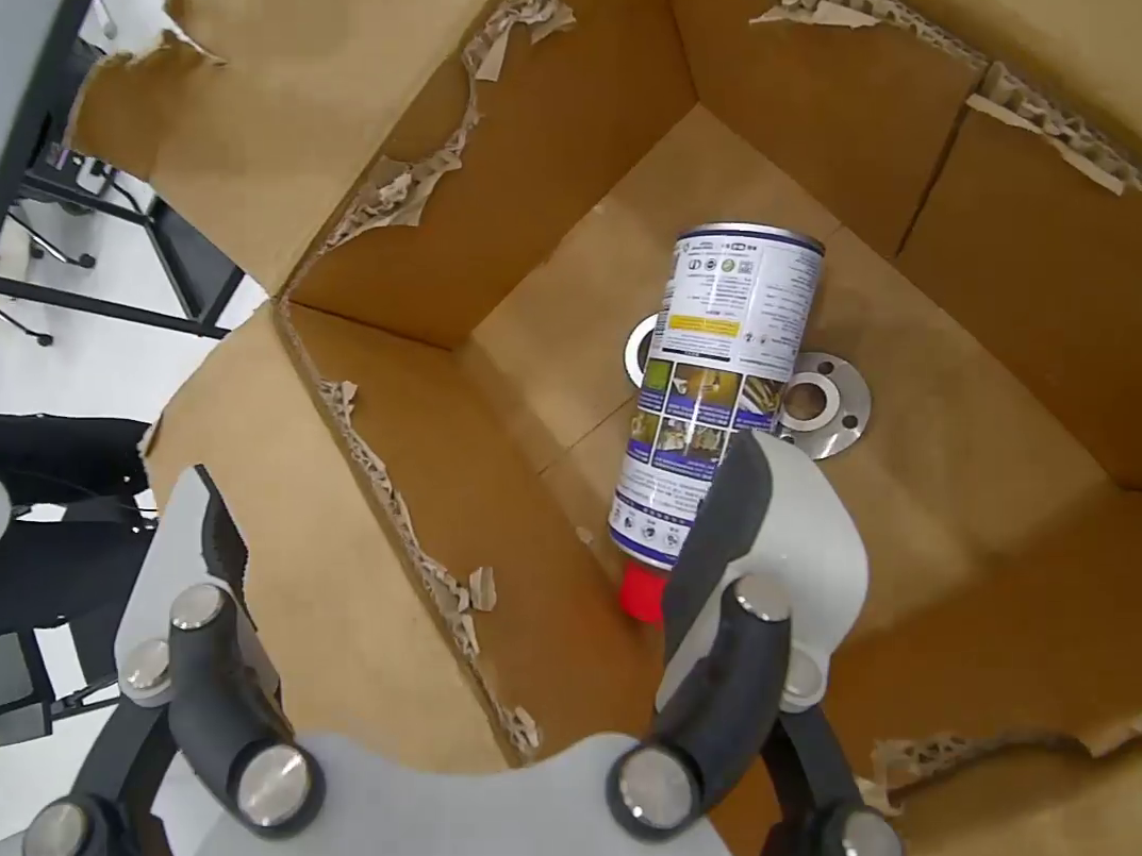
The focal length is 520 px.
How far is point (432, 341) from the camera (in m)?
0.366
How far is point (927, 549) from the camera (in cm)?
24.2
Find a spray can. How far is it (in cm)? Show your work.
Pixel: (717, 382)
Opposite edges: (653, 620), (757, 224)
Size in pixels = √((757 - 653)² + (620 - 224)²) = 409 px
True size ≈ 20.0 cm
Distance = focal length · true size / size in pixels = 520 · 20.0 / 409 = 25.4 cm
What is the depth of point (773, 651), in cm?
7.1
